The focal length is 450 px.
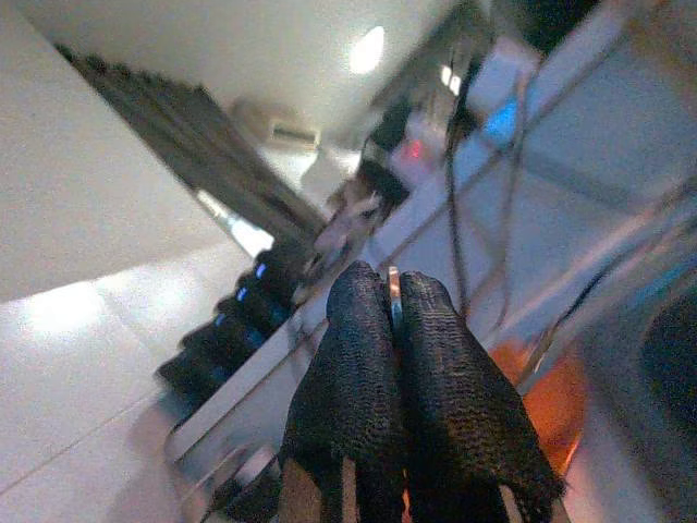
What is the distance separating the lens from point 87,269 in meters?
0.924

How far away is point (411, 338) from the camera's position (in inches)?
2.86

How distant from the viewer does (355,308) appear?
0.255 ft

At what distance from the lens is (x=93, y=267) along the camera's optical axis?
934 millimetres

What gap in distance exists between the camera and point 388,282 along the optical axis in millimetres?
92

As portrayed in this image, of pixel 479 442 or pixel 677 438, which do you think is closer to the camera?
pixel 479 442

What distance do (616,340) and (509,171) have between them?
213 mm

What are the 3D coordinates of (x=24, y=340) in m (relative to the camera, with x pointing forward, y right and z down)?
(0.746, -0.559, 0.139)

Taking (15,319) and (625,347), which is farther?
(15,319)

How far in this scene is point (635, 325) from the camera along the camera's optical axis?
401 mm

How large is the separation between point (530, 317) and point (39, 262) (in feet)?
2.964

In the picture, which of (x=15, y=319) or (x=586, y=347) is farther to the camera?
(x=15, y=319)

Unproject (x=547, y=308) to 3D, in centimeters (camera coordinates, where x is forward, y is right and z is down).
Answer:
(52.0, 23.6, 5.8)

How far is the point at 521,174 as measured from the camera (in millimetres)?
501

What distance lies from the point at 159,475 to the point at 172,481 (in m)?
0.024

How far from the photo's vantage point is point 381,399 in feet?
0.198

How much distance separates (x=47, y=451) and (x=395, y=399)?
80.4 centimetres

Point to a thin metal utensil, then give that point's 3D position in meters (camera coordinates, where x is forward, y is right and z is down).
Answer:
[392,287], at (0.088, 0.009, 0.005)
